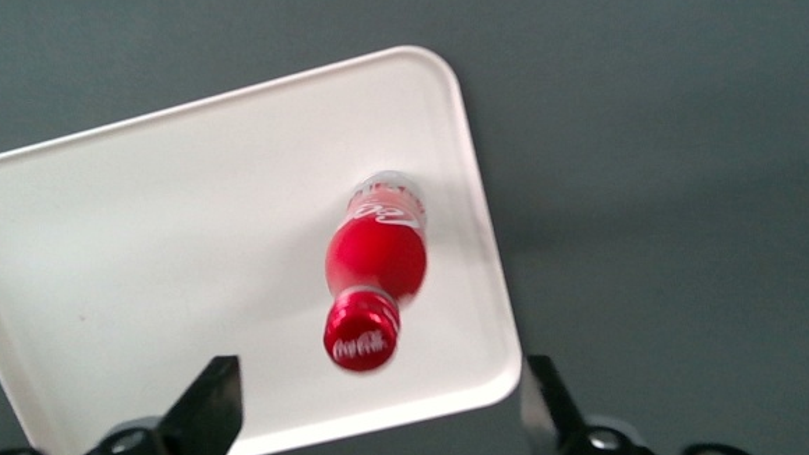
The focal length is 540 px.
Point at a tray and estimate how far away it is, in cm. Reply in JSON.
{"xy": [144, 247], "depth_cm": 35.4}
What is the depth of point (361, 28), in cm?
32.5
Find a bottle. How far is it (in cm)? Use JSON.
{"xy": [377, 256], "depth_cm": 22.2}
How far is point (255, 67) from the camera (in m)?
0.330
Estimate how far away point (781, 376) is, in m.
0.387
